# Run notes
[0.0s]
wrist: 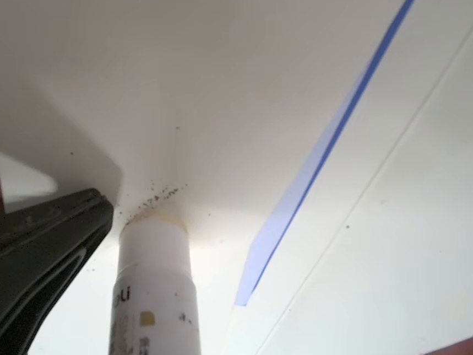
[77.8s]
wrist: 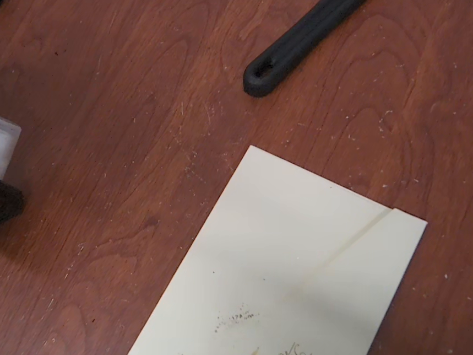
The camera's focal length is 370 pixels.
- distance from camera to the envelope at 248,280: 22.8 cm
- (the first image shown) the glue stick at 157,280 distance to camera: 10.0 cm
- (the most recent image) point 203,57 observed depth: 30.1 cm
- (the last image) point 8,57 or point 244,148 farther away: point 8,57
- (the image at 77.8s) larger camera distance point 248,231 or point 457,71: point 457,71
